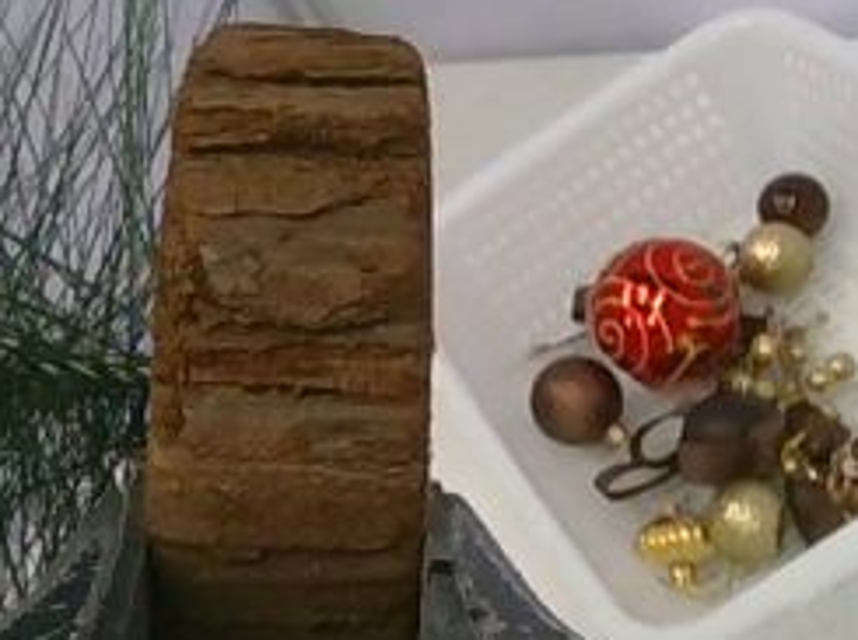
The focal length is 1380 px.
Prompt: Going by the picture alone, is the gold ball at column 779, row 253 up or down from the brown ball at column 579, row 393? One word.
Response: up

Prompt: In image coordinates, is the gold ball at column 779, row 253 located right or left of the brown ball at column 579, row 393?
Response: right

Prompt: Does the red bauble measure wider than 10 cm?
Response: No.

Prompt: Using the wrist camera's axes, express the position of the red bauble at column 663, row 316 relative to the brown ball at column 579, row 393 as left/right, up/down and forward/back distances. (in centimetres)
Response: right by 3.7, up by 3.9, back by 2.6

